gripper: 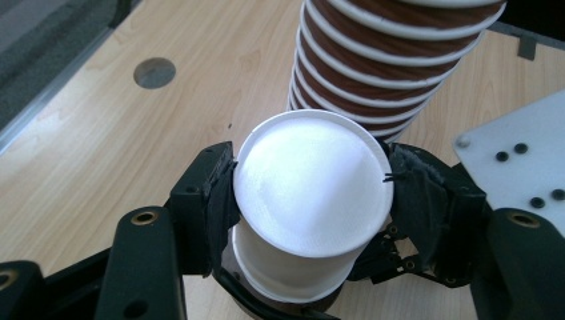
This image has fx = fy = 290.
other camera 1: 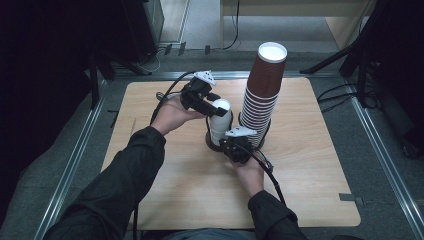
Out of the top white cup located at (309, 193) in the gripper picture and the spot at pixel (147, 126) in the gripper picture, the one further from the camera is the spot at pixel (147, 126) in the gripper picture.
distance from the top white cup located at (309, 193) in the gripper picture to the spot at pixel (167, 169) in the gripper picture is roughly 23.5 cm
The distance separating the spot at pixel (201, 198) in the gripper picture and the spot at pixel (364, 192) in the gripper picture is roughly 5.1 cm.
